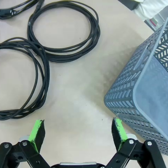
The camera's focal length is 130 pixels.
What's the z-distance of the coil at (12, 80) from the camera in m? Number only. Answer: 0.231
Depth-wise, which is further back, pixel (86, 52) or pixel (134, 107)? Answer: pixel (86, 52)
is pixel (65, 159) behind pixel (152, 91) depth-wise
Return a boolean. Answer: false
Give the depth of pixel (24, 87) relative to the camera. I need it in m. Number only. Answer: 0.235
Can you tell how far pixel (161, 66) is from the camera in m? Number only. Answer: 0.319
